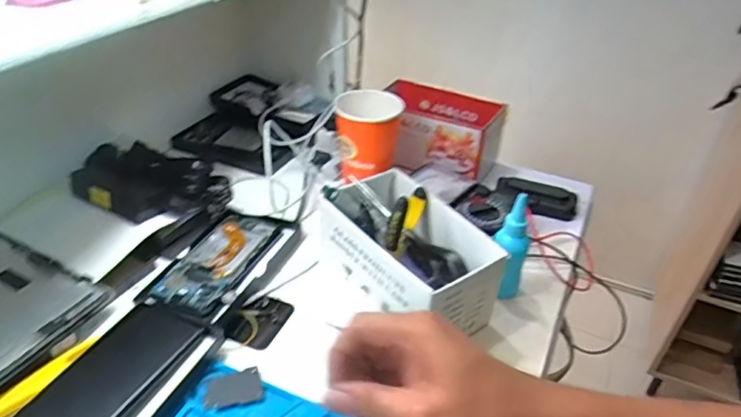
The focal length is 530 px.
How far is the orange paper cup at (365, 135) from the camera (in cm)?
68.1
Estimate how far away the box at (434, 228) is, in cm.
53.1
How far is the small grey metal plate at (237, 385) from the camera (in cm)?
45.4
